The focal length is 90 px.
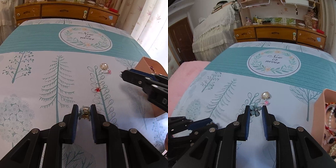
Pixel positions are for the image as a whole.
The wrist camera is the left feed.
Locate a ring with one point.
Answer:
[98, 88]

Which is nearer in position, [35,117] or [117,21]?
[35,117]

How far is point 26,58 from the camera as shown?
185mm

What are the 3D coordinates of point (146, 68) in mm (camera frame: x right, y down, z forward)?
(174, -42, 203)

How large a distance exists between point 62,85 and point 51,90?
0.077ft

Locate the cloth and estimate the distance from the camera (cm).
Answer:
(35, 92), 14.6 cm

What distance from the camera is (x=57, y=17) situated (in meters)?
0.721

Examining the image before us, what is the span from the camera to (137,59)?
29.0 cm

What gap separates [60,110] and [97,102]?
0.067 metres

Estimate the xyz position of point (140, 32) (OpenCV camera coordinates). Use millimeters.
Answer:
(465, -421, 539)

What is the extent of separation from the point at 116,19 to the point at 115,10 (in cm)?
11.1

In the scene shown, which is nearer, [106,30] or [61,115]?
[61,115]

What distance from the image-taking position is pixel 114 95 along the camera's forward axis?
0.177 metres

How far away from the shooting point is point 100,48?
0.883 ft

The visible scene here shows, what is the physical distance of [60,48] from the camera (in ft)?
0.753

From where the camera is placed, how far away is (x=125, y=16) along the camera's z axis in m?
0.702

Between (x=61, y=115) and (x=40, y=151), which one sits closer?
(x=40, y=151)

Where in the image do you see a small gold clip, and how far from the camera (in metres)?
(85,114), 0.125 metres

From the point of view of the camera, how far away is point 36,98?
0.140m

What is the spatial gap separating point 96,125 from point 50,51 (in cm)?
21.2
